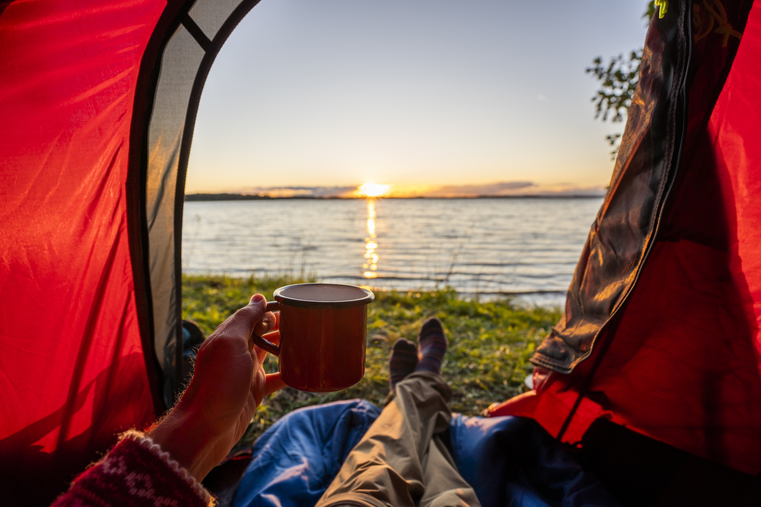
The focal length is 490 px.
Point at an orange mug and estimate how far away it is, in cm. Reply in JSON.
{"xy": [320, 335], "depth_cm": 38.0}
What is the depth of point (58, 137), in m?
0.42
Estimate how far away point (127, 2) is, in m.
0.45
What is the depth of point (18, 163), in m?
0.40
